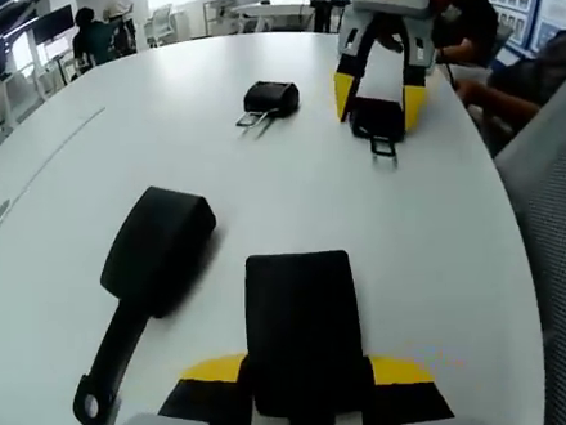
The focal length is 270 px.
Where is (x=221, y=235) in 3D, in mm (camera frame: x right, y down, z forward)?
(-40, 15, 176)

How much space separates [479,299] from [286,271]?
0.406 feet

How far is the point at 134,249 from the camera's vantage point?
0.138 m

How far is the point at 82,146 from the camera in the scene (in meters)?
0.289

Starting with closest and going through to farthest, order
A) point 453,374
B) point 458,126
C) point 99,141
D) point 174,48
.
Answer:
point 453,374 < point 458,126 < point 99,141 < point 174,48

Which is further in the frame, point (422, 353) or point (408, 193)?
point (408, 193)

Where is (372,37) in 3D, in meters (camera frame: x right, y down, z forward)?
(0.091, -0.186, 0.234)

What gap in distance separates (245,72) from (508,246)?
403mm

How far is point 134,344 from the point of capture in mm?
127

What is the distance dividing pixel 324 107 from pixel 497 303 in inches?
9.84

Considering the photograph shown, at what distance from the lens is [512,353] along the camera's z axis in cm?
10.2

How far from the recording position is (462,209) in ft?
0.579

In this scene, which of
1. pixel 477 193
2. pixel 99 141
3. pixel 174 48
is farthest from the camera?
pixel 174 48

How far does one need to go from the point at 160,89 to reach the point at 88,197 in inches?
9.66

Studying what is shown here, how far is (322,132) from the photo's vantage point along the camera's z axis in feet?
0.812

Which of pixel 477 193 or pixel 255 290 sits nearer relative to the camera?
pixel 255 290

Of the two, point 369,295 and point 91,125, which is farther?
point 91,125

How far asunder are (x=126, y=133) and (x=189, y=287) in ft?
0.797

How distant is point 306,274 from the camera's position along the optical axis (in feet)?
0.372

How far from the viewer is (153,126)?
11.31 inches

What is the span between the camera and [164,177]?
0.221 m

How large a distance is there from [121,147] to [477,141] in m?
0.402

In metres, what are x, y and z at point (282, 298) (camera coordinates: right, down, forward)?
(-0.001, 0.035, 0.109)
